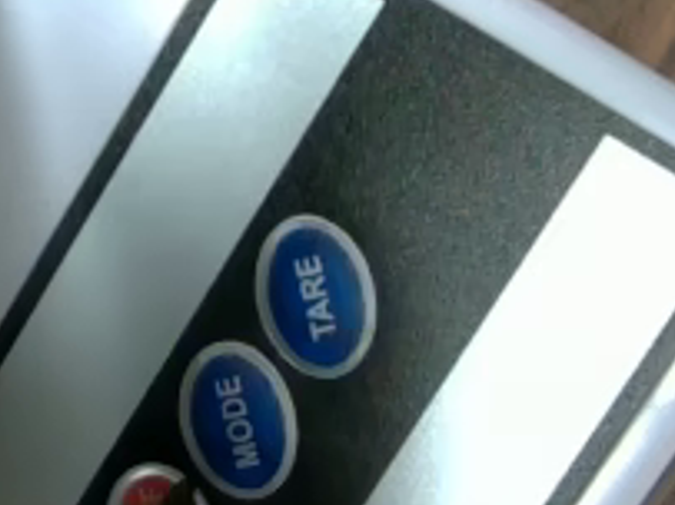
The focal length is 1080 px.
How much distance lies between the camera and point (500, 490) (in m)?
0.11

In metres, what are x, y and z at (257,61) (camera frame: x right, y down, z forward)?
(-0.008, -0.018, 0.100)

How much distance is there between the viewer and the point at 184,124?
0.331ft

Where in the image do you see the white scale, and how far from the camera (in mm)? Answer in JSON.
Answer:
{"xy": [503, 88], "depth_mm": 103}

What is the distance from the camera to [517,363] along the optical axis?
10.7 centimetres

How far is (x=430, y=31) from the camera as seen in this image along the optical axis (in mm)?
101

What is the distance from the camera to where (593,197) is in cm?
10.5

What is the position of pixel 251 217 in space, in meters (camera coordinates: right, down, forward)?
(-0.008, -0.003, 0.103)

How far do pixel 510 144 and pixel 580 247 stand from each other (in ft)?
0.04

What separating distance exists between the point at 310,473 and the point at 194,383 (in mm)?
14

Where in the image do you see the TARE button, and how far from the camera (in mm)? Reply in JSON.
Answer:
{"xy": [317, 294], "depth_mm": 104}

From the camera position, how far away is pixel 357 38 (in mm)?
101

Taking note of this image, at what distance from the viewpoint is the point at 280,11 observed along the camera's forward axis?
0.10 metres

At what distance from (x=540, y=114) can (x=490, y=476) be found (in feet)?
0.12

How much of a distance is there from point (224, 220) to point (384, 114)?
18 mm

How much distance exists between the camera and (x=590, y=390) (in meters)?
0.11

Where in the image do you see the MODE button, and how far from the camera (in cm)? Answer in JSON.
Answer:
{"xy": [237, 423], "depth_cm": 10.6}
